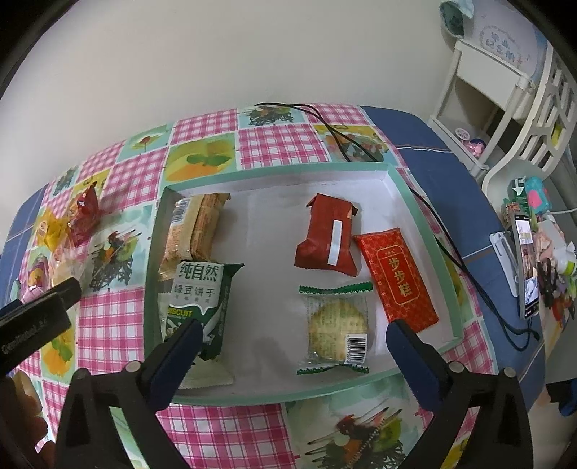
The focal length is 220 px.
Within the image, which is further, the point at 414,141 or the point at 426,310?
the point at 414,141

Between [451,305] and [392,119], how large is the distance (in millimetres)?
414

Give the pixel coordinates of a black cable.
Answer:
(463,266)

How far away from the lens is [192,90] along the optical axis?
31.0cm

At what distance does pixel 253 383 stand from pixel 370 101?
0.57 meters

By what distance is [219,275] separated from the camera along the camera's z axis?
0.16m

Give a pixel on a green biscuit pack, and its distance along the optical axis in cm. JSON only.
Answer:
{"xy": [196, 299], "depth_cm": 15.0}

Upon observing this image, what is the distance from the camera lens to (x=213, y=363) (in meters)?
0.16

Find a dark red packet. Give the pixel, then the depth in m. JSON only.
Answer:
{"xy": [328, 236], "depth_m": 0.205}

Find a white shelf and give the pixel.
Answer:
(494, 90)

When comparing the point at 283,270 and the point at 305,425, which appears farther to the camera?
the point at 283,270

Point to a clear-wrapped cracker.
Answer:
(337, 326)

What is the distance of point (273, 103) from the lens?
1.217 ft

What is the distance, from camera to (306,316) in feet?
0.64

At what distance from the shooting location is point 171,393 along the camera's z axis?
0.216ft

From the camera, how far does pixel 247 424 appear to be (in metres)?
0.15

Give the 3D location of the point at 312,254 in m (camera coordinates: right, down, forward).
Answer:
(0.018, 0.000, 0.206)

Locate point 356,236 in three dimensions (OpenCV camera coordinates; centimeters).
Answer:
(6.9, -1.9, 23.0)

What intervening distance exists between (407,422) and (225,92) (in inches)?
22.43

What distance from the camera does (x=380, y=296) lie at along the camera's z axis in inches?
7.90

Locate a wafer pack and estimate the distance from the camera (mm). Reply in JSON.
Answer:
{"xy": [196, 227], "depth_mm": 191}

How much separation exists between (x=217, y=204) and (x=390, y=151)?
28.9 cm

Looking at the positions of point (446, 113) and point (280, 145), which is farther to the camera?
point (446, 113)
